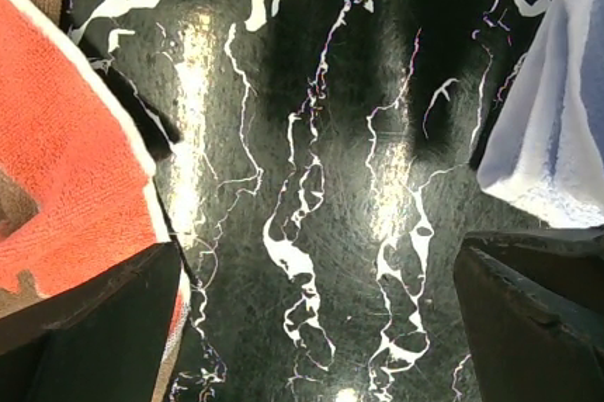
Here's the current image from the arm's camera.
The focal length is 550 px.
What is the projected distance from the fingertips to the orange towel @ (14, 166) along the approach direction, in mm? Tell me briefly.

Approximately 70 millimeters.

How far left/right must the TCP travel to sit in line with the orange towel @ (14, 166), in mm? Tell me briefly.

126 millimeters to the left or so.

